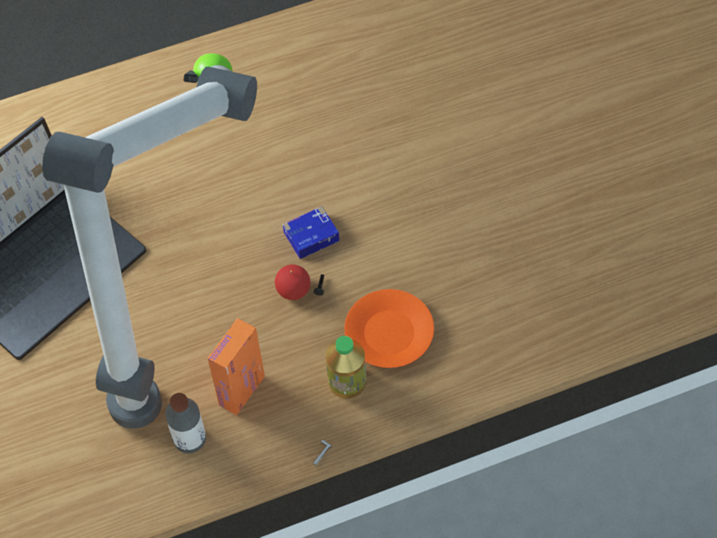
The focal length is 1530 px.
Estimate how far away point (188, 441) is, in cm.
262.1
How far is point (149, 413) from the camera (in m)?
2.668
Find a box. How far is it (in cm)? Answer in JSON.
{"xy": [311, 232], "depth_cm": 285.5}
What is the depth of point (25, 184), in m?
2.847
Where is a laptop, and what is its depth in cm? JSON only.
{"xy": [40, 247], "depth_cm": 287.6}
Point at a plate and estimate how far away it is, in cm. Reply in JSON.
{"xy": [390, 327], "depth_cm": 277.6}
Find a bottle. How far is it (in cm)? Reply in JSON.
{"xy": [185, 424], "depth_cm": 257.2}
